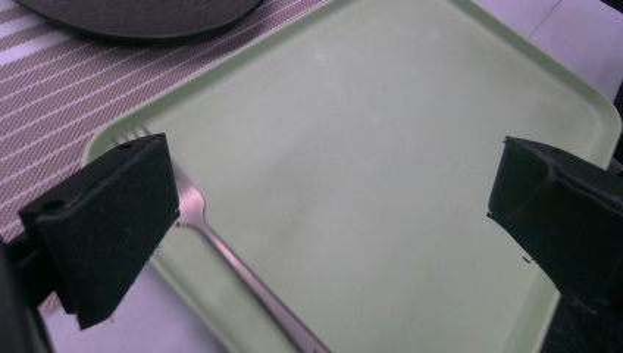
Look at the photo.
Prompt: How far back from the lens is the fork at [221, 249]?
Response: approximately 17.7 centimeters

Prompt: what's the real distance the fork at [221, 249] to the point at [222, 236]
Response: approximately 0.8 centimeters

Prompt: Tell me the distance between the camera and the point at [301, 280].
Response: approximately 18.0 centimeters

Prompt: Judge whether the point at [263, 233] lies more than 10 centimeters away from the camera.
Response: yes

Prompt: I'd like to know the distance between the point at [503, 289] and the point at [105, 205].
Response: approximately 22.6 centimeters

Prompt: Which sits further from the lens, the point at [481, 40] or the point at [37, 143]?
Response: the point at [481, 40]

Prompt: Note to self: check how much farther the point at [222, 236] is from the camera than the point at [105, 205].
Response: approximately 11.9 centimeters

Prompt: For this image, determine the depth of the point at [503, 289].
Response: approximately 20.3 centimeters

